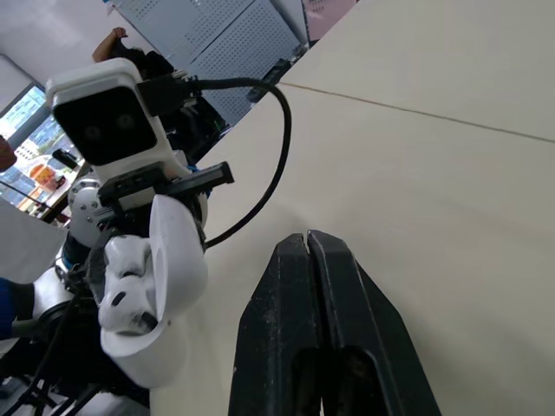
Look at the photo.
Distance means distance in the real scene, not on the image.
The vector from the spot at pixel <512, 133> to the spot at pixel <401, 325> has a length of 0.280 metres.
Of the spot at pixel <100, 268> and the spot at pixel <302, 71>, the shallower in depth is the spot at pixel <100, 268>.
Seen from the camera, the spot at pixel <495, 149> lies at a depth of 0.270 metres.
The spot at pixel <472, 131> is at a depth of 0.299 metres.
The photo places the spot at pixel <119, 252> at a depth of 0.134 metres.
In camera coordinates, the spot at pixel <512, 133> has a depth of 0.271 metres.
